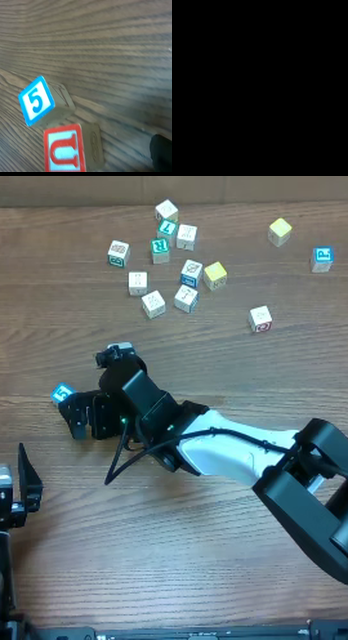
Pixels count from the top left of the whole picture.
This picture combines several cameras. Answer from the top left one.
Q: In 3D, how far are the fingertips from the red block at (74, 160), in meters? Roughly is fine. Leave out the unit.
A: 0.01
